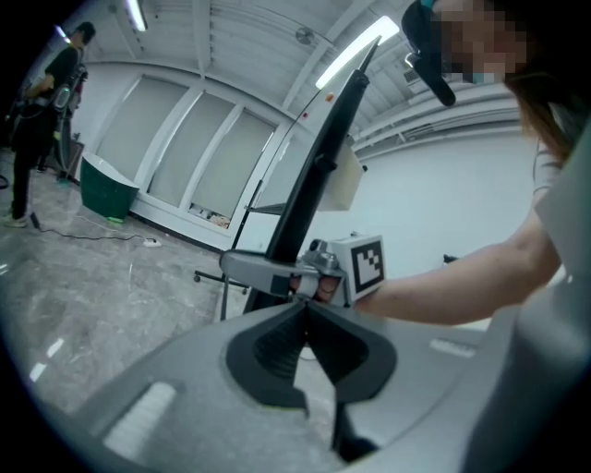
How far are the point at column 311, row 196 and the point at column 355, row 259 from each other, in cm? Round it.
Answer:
~9 centimeters
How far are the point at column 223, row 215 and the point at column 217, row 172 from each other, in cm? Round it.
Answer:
~68 centimeters
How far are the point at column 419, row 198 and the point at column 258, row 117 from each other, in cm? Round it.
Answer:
~266 centimeters
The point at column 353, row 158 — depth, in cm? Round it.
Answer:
~21 centimeters
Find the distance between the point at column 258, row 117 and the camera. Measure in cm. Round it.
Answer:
~191 centimeters
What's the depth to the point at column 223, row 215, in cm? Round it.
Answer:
~195 centimeters
